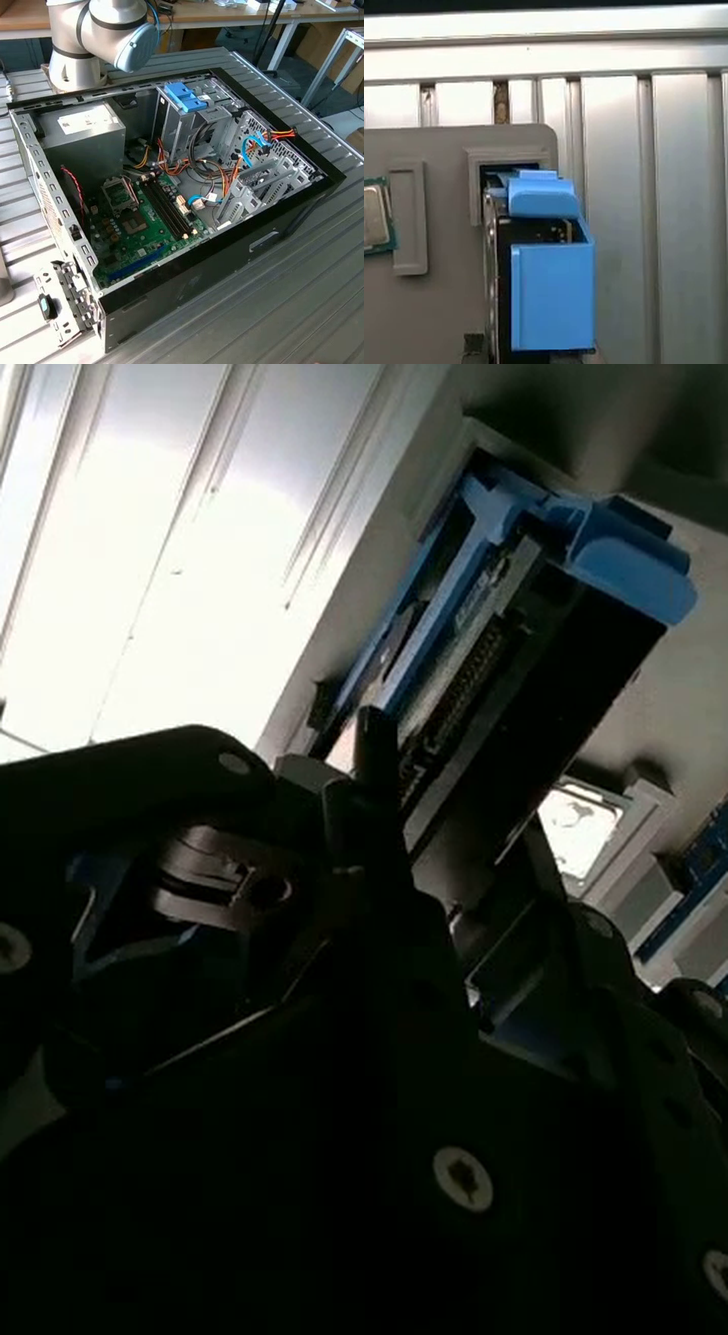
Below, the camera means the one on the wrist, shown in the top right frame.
distance from camera to the spot at 453,79, in mm?
Roughly 279 mm.

distance from camera to the disk located at 552,296, in mm?
Roughly 120 mm.

distance from camera to the spot at 575,346, in mm?
Roughly 122 mm.

distance from camera to the spot at 449,151, in mm?
Roughly 274 mm.

